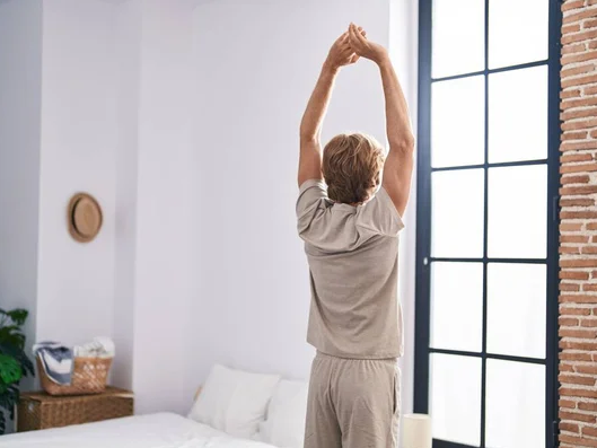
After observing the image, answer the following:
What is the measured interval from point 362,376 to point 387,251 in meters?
0.34

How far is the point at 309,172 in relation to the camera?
2252 mm

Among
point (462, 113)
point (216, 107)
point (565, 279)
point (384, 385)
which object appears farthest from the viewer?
point (216, 107)

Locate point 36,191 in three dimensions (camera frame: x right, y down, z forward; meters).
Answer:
(-1.69, -0.21, 5.02)

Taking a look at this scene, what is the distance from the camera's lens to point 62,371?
4.65 meters

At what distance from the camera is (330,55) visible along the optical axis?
223 centimetres

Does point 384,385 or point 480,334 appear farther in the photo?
point 480,334

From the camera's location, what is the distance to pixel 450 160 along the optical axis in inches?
161

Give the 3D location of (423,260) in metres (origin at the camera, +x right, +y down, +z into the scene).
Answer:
(0.67, 0.19, 4.11)

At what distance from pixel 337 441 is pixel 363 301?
1.28ft

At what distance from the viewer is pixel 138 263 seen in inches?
198

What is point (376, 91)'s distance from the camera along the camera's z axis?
4085 millimetres

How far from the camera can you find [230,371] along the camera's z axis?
4662mm

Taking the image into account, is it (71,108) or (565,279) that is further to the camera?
(71,108)

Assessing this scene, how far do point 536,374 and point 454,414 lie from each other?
21.0 inches

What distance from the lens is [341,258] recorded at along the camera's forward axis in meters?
2.11

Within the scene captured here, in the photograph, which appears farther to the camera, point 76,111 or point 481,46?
point 76,111

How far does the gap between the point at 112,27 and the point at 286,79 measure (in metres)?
1.51

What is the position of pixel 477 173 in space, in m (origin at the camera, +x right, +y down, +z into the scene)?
(0.92, -0.26, 3.96)

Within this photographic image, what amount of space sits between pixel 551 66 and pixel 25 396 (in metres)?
3.52

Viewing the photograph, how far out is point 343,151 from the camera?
213 centimetres

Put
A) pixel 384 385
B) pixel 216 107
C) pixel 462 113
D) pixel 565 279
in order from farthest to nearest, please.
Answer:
pixel 216 107, pixel 462 113, pixel 565 279, pixel 384 385

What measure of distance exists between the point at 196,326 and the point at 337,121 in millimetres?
1789
